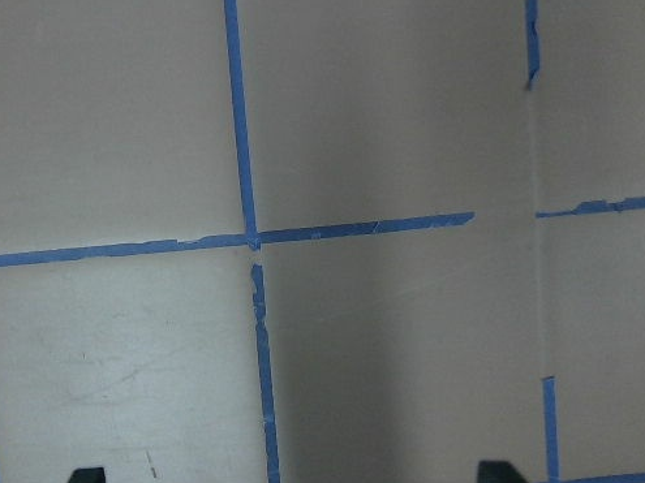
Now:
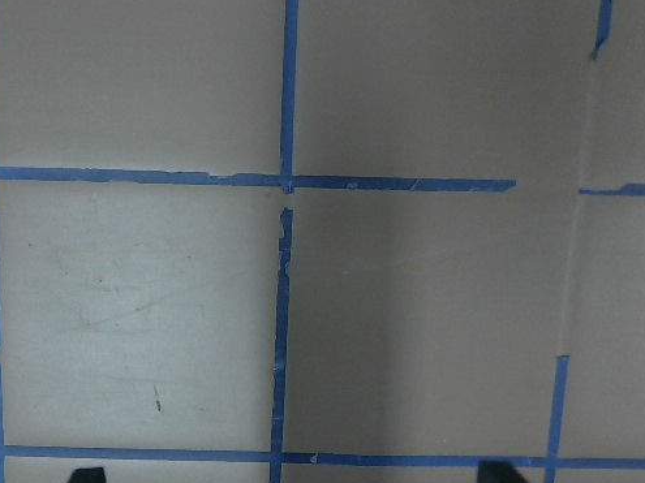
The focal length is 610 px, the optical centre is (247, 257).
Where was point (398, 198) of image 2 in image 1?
[361, 242]
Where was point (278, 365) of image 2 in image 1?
[267, 418]
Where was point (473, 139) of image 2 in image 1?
[426, 178]
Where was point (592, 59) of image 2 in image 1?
[527, 90]
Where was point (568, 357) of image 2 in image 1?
[553, 378]
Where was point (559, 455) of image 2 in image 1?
[560, 477]
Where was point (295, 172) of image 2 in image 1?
[259, 229]
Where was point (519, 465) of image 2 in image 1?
out of view
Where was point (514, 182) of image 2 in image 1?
[472, 214]
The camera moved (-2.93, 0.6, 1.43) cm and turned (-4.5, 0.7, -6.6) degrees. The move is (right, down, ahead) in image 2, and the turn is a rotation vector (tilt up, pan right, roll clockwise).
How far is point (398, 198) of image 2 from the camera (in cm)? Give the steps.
In image 1: (361, 242)
Lens distortion: small
With the camera's turn undone = (361, 242) rotated by (4.5, -0.7, 6.6) degrees = (358, 207)
Parallax in x = 358 - 398 = -40 px
Pixels from centre = 358 - 247 = 111 px
Depth = (focal length * move right - pixels from centre * move ahead) / parallax = (610 * (-2.93) - 111 * 1.43) / (-40) = (-1787.3 - 158.73) / (-40) = -1946.03 / (-40) = 48.7 cm
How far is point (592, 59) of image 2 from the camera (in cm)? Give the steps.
In image 1: (527, 90)
Lens distortion: small
With the camera's turn undone = (527, 90) rotated by (4.5, -0.7, 6.6) degrees = (545, 72)
Parallax in x = 545 - 592 = -47 px
Pixels from centre = 545 - 247 = 298 px
Depth = (focal length * move right - pixels from centre * move ahead) / parallax = (610 * (-2.93) - 298 * 1.43) / (-47) = (-1787.3 - 426.14) / (-47) = -2213.44 / (-47) = 47.1 cm
